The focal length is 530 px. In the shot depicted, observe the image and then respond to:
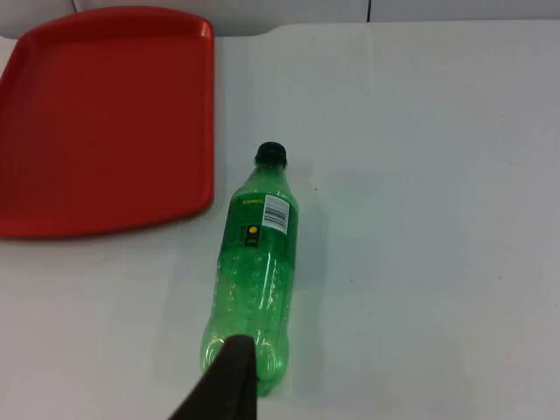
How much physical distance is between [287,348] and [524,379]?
17.8cm

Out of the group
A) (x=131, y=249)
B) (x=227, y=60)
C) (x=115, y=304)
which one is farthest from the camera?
(x=227, y=60)

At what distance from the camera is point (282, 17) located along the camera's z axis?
2.368ft

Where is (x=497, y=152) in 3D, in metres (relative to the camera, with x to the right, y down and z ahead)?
(0.225, -0.075, 0.554)

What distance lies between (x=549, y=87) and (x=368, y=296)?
363 mm

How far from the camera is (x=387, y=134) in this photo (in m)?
0.578

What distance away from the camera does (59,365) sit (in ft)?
1.383

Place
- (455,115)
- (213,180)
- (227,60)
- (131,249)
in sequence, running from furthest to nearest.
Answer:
1. (227,60)
2. (455,115)
3. (213,180)
4. (131,249)

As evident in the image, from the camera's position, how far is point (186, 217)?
51.3cm

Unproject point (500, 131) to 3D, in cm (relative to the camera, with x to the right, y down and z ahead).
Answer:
(23.6, -10.0, 57.4)

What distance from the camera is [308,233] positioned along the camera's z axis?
1.629 ft

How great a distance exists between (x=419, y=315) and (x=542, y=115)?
0.301 metres

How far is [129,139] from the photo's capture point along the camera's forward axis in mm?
585

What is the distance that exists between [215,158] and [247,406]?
48.7 cm

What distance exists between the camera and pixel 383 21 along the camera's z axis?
0.719 m

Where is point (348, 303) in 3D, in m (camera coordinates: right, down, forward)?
(0.058, 0.065, 0.447)

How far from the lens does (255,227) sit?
428 millimetres

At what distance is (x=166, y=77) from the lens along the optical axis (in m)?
0.655

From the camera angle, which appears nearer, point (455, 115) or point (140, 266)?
point (140, 266)

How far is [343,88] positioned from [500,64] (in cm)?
19.6

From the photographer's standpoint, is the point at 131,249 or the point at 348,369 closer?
the point at 348,369

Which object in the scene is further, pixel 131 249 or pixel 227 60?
pixel 227 60

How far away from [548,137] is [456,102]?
0.339 ft
